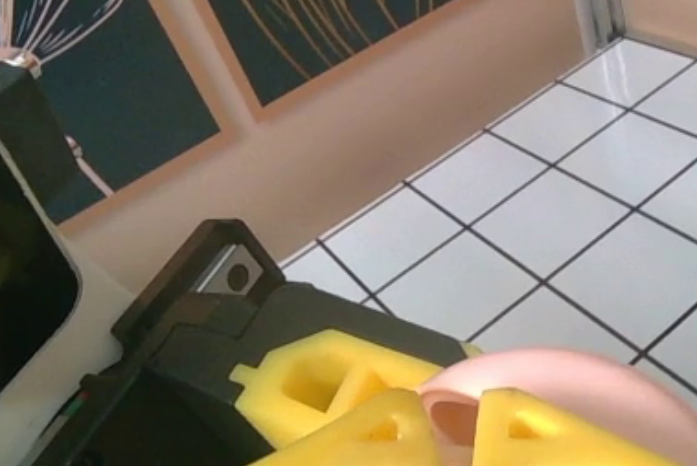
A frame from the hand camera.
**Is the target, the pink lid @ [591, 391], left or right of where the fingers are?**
Right

